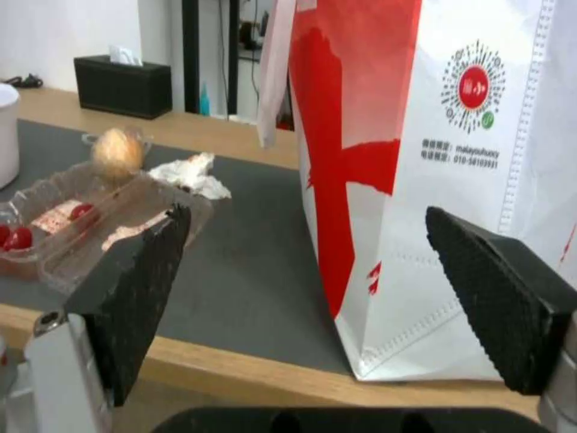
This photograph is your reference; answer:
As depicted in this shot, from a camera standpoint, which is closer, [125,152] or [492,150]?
[492,150]

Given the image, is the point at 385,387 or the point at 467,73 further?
the point at 385,387

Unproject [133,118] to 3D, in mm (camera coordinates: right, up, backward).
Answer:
(-417, 193, -782)

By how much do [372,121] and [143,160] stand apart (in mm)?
501

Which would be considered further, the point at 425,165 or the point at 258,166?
the point at 258,166

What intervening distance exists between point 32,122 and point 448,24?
0.82 meters

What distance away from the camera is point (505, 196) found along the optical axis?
0.722 ft

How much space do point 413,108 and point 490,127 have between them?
0.191 ft

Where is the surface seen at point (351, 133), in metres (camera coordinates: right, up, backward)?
(0.047, 0.046, -0.221)

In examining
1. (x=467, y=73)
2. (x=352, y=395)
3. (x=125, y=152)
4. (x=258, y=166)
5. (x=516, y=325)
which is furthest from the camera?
(x=258, y=166)

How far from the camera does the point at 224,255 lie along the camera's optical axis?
379 millimetres

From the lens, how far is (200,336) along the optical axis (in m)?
0.28

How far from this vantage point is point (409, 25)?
0.615ft

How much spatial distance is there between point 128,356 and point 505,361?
4.33 inches

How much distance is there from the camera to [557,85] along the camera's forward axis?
19.8 centimetres

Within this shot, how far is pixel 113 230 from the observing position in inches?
14.66

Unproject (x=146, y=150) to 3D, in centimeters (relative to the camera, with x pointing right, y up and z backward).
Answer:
(-29.3, 10.0, -59.8)

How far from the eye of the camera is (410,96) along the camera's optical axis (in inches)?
7.81

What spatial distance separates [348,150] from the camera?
225mm

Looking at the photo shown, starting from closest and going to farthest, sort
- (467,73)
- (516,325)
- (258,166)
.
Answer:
(516,325), (467,73), (258,166)

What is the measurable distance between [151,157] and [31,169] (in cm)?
18.6

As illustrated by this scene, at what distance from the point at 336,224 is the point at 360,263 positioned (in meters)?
0.03

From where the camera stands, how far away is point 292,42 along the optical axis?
0.26m
